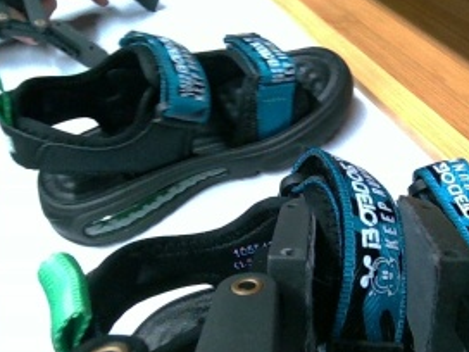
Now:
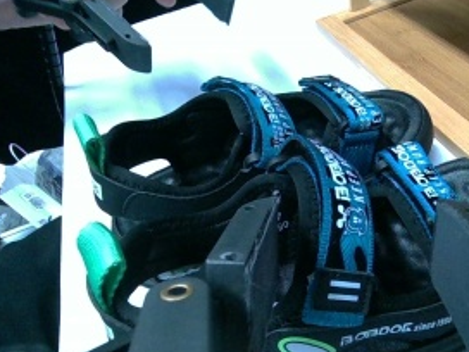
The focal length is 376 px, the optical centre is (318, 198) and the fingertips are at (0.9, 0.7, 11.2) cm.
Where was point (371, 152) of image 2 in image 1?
[292, 106]
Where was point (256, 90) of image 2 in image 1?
[165, 42]
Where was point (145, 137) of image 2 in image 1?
[64, 94]
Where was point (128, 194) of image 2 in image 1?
[39, 145]
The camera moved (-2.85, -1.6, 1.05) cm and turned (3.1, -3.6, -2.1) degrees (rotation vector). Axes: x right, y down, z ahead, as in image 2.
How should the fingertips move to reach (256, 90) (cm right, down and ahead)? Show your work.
In image 1: (165, 42)
Lens distortion: small
With the camera's turn undone = (165, 42) rotated by (-3.1, 3.6, 2.1) degrees = (200, 64)
Disparity in x = 200 - 256 = -56 px
Pixels from centre = 200 - 318 = -118 px
Depth = (focal length * move right - pixels from centre * move ahead) / disparity = (376 * (-2.85) - (-118) * 1.05) / (-56) = (-1071.6 - (-123.9)) / (-56) = -947.7 / (-56) = 16.9 cm
Right of the camera = (x - centre x) * depth / focal length = (256 - 318) * 16.9 / 376 = -2.8 cm
Down from the camera = (y - centre y) * depth / focal length = (90 - 198) * 16.9 / 376 = -4.9 cm
Offset = (right, down, depth) - fingertips = (-2.8, -4.9, 16.9) - (0.9, 0.7, 11.2) = (-3.7, -5.6, 5.7) cm
If I closed now, would that point be between the fingertips? no
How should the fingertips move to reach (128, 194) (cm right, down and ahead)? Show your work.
In image 1: (39, 145)
Lens distortion: small
With the camera's turn undone = (39, 145) rotated by (-3.1, 3.6, 2.1) degrees = (77, 158)
Disparity in x = 77 - 128 = -51 px
Pixels from centre = 77 - 318 = -241 px
Depth = (focal length * move right - pixels from centre * move ahead) / disparity = (376 * (-2.85) - (-241) * 1.05) / (-51) = (-1071.6 - (-253.05)) / (-51) = -818.55 / (-51) = 16.1 cm
Right of the camera = (x - centre x) * depth / focal length = (128 - 318) * 16.1 / 376 = -8.1 cm
Down from the camera = (y - centre y) * depth / focal length = (194 - 198) * 16.1 / 376 = -0.2 cm
Offset = (right, down, depth) - fingertips = (-8.1, -0.2, 16.1) - (0.9, 0.7, 11.2) = (-9.0, -0.9, 4.9) cm
If I closed now, would that point be between the fingertips? no
